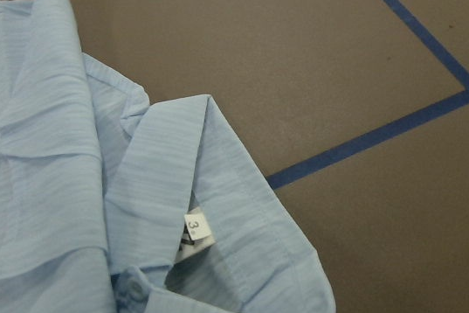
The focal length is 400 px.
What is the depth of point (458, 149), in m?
0.239
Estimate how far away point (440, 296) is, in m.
0.196
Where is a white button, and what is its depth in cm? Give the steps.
Location: (135, 288)
Edges: (129, 278), (140, 300)
Apparent size = √((140 − 129)² + (300 − 278)²) = 25 px
Physical size ≈ 1.2 cm
Distance = focal length × physical size ÷ apparent size = 400 × 1.2 ÷ 25 = 19.2 cm
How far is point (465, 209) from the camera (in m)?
0.219
